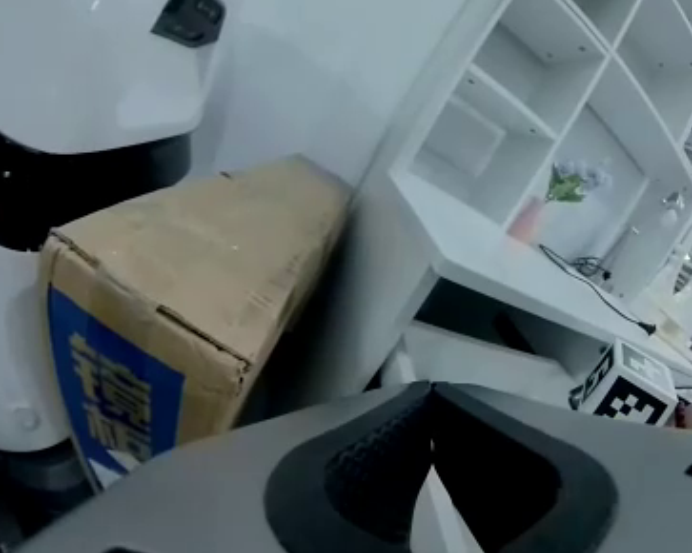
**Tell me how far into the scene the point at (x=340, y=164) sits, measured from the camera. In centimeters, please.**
roughly 73 centimeters

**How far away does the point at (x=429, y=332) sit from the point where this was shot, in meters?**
roughly 0.35 meters

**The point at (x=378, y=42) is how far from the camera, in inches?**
roughly 22 inches

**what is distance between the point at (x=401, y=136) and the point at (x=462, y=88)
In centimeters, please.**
roughly 20 centimeters

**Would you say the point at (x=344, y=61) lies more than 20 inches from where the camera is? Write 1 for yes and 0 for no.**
1

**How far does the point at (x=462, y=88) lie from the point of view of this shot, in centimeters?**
roughly 52 centimeters

